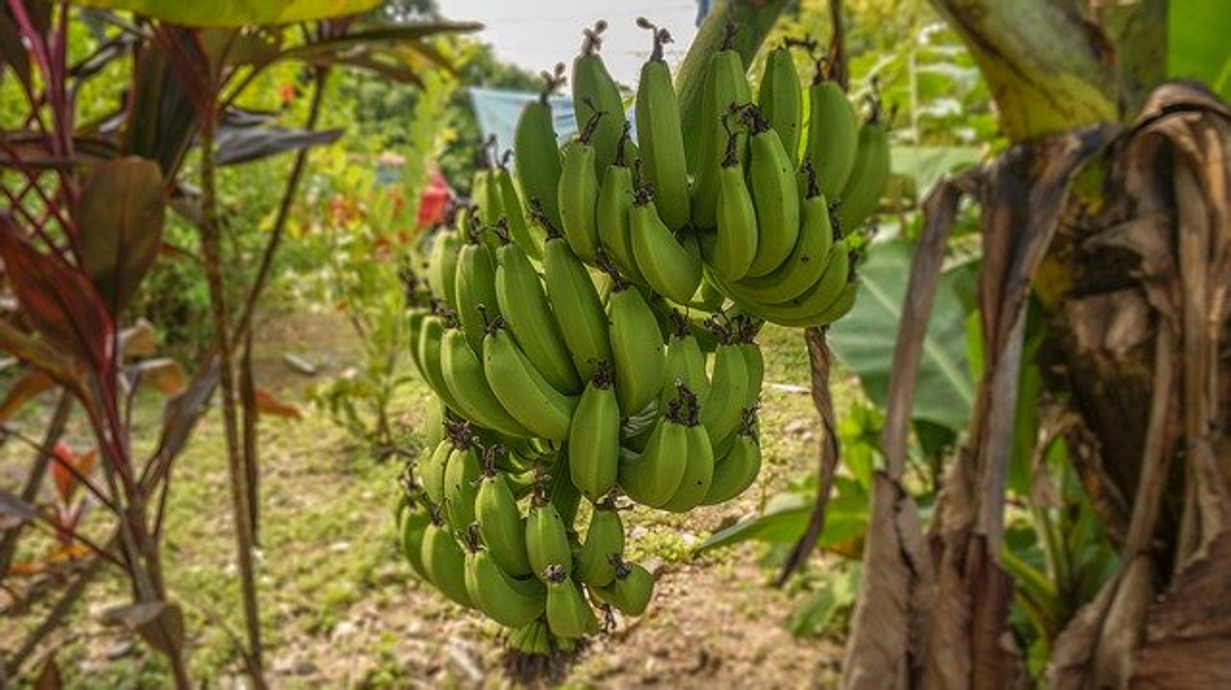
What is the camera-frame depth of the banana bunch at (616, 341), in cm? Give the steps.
Edge pixels: (787, 43), (425, 580)
Actual size across the line of sight ≈ 30.1 cm
Size in pixels = √((787 - 425)² + (580 - 43)²) = 648 px
Focal length ≈ 960 px
Depth = focal length × actual size / size in pixels = 960 × 30.1 / 648 = 44.6 cm
